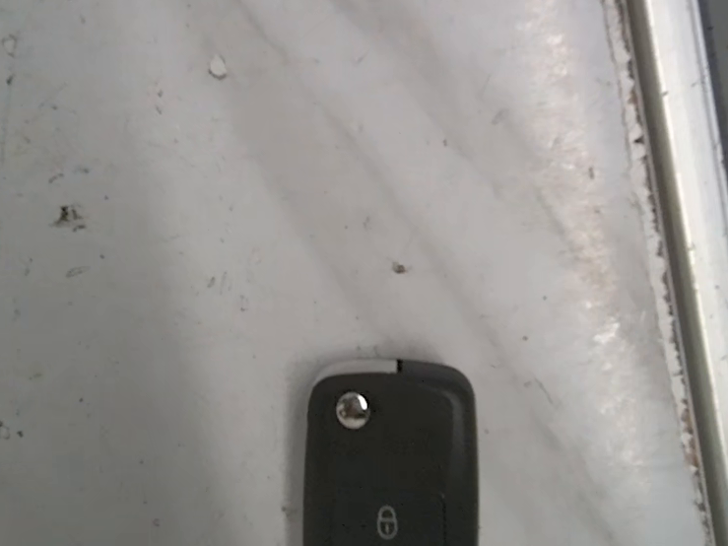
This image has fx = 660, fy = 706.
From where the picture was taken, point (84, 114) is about 128 mm away.
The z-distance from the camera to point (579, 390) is 142 mm.
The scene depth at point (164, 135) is 129 mm.
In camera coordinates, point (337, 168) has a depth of 133 mm.
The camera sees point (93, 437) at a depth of 136 mm.
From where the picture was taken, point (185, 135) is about 130 mm away.
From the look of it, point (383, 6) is 130 mm from the camera.
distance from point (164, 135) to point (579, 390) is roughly 98 mm
